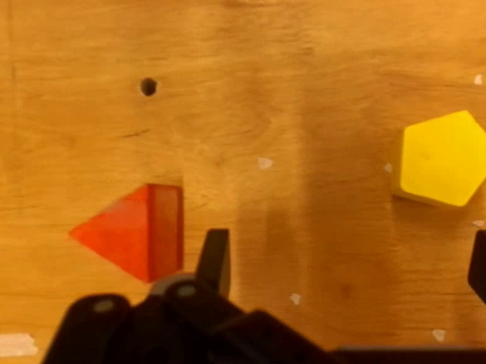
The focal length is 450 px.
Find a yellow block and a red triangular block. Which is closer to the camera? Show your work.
Yellow block: at (447, 162), depth ≈ 18.3 cm
Red triangular block: at (128, 233), depth ≈ 20.5 cm
Depths: 18.3 < 20.5
Closer: yellow block
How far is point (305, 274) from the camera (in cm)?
23.5
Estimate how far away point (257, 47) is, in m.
0.236
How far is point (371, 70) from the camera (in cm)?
22.8
